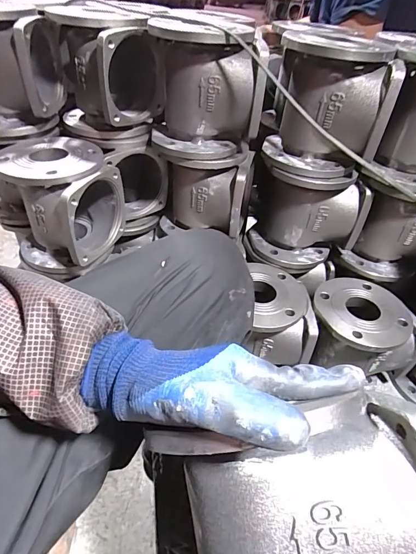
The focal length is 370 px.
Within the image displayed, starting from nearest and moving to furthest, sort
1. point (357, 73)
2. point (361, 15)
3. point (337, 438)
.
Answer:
1. point (337, 438)
2. point (357, 73)
3. point (361, 15)

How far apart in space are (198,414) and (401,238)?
65.5 cm

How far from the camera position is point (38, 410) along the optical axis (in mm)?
246

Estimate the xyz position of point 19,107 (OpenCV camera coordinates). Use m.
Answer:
(-0.351, -0.315, 0.687)

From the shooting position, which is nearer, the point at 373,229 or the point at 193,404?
the point at 193,404

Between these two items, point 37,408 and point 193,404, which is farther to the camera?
point 37,408

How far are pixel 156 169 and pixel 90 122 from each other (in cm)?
15.8

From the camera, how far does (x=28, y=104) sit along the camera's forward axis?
68.0 cm

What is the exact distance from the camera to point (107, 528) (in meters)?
0.565

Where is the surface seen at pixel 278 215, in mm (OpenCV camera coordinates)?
(143, -124, 744)

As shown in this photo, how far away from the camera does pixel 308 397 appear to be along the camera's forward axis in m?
0.251

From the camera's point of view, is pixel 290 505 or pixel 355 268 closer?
pixel 290 505

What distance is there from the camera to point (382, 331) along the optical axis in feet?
2.130

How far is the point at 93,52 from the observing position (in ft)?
2.034

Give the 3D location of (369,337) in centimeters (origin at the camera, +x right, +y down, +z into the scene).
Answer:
(28.1, 10.5, 63.9)

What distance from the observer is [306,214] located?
0.707 m

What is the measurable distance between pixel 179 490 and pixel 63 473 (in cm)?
17.6

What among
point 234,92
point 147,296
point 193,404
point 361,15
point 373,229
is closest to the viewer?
point 193,404

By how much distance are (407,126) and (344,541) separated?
23.94 inches

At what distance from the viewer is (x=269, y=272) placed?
75.0 cm

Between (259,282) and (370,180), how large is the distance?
276mm

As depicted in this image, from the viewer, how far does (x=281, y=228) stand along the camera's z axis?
0.749m

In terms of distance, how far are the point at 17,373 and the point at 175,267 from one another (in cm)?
14.6
